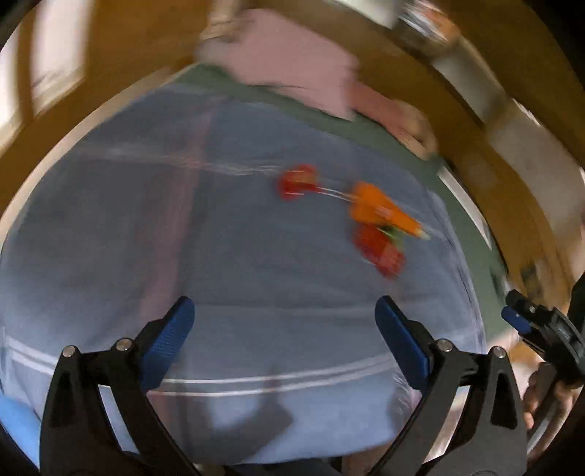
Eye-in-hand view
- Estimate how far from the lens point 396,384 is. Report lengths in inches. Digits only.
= 9.5
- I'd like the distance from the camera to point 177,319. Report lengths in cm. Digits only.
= 9.1
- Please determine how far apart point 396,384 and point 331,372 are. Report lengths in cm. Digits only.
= 12.1
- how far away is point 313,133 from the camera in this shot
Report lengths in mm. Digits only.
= 537
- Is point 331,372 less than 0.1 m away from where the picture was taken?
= no
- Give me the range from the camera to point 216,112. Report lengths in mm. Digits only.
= 423
